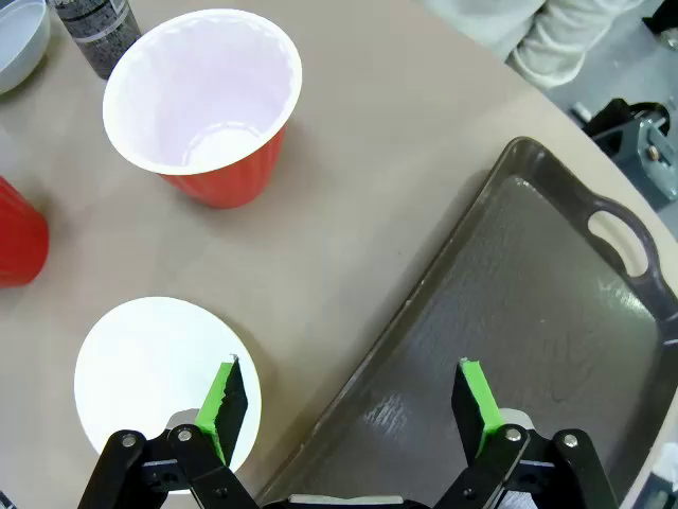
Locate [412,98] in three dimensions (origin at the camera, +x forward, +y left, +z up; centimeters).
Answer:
(28.9, -5.5, 13.3)

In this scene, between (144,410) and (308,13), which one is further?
(308,13)

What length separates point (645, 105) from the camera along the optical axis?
1.221m

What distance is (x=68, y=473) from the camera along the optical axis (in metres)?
0.206

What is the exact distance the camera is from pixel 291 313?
25.0cm

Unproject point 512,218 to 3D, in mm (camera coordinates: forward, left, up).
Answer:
(281, -132, 35)

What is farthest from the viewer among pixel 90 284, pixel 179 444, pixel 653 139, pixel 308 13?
pixel 653 139

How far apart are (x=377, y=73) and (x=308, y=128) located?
0.079 meters

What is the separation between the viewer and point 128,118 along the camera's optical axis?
16.5cm

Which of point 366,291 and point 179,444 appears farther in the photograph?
point 366,291

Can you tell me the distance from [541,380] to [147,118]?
323 millimetres

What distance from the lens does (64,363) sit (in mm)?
221

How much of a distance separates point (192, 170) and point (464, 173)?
0.209m

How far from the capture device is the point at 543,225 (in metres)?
0.284

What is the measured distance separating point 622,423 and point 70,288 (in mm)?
476

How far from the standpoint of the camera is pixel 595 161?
0.307 metres

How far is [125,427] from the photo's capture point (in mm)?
176

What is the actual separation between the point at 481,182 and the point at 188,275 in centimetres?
22.7

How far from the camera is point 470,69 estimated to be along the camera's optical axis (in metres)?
0.303

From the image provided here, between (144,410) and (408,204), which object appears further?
(408,204)

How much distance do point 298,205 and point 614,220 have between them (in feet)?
0.945

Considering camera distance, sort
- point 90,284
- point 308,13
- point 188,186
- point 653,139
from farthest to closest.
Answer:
point 653,139, point 308,13, point 90,284, point 188,186

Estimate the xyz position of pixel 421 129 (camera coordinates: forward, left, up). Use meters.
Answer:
(0.285, -0.060, 0.104)
